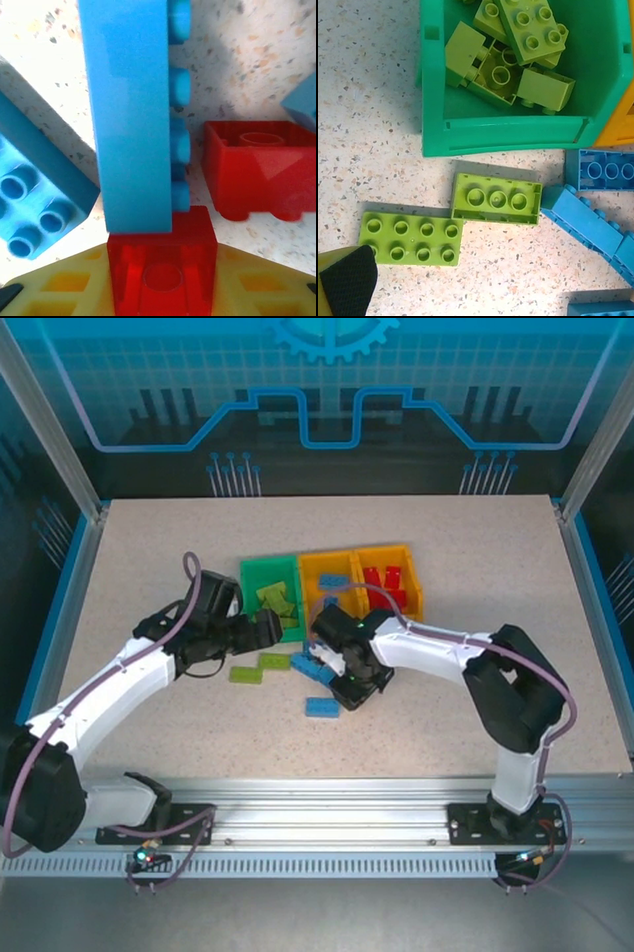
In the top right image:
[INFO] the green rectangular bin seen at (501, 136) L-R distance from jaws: 13 mm left
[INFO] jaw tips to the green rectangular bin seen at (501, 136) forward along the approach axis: 109 mm
